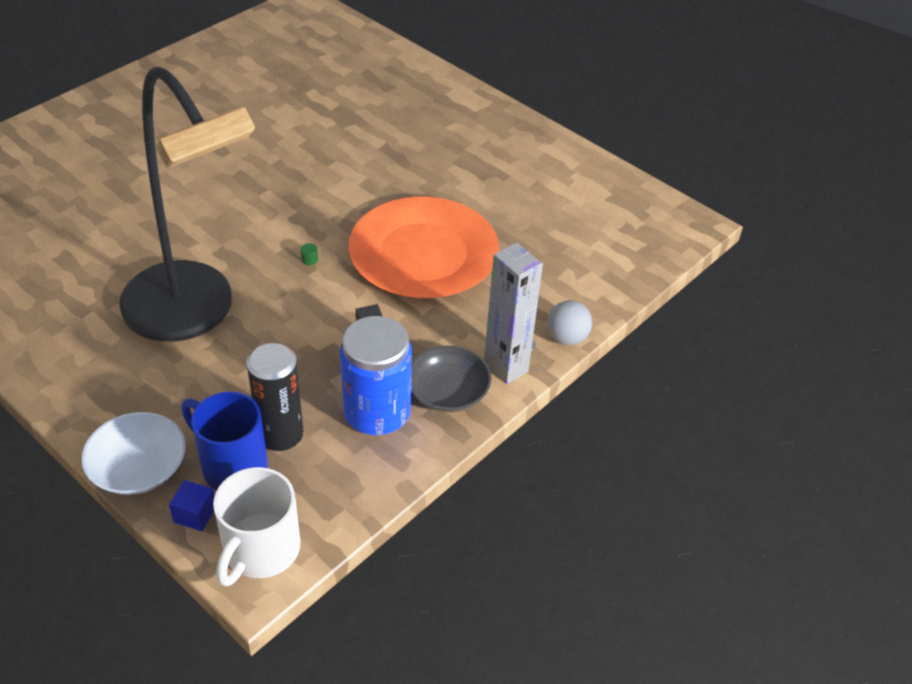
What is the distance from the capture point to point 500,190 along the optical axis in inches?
62.43

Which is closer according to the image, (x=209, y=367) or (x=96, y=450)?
(x=96, y=450)

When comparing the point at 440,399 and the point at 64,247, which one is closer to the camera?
the point at 440,399

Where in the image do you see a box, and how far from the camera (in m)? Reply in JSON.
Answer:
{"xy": [512, 312], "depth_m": 1.241}

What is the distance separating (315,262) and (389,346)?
314 millimetres

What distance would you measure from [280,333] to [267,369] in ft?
0.733

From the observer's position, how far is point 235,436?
48.92 inches

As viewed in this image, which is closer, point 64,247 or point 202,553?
point 202,553

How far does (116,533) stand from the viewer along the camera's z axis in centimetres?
199.2

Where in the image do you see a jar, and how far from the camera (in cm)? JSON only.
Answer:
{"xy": [376, 375], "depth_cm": 118.7}

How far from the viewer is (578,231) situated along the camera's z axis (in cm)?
153.1

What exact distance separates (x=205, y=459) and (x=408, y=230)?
0.488 metres

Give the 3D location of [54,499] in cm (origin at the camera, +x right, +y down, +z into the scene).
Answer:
(-75.4, 29.6, 203.6)

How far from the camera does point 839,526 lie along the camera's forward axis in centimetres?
206.6

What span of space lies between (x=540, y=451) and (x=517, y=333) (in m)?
0.922

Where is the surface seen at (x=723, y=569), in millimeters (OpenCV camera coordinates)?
(492, 418, 1991)

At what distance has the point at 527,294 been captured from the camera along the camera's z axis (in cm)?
123.0

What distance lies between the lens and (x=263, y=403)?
1181 mm

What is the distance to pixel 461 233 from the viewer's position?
1508mm
